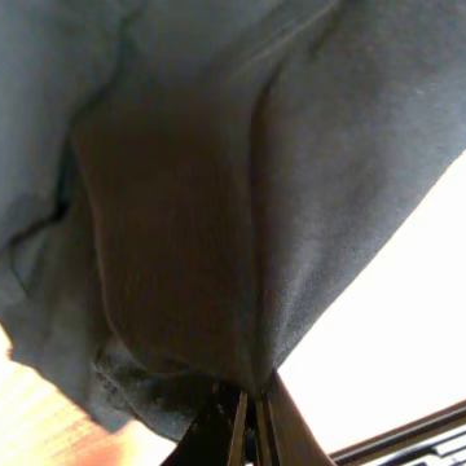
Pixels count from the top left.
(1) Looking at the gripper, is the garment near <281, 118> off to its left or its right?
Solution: That's right.
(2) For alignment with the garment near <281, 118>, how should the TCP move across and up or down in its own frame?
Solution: It's 1.4 centimetres right and 3.4 centimetres up in the gripper's frame.
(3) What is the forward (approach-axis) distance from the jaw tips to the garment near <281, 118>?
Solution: 13.0 centimetres.
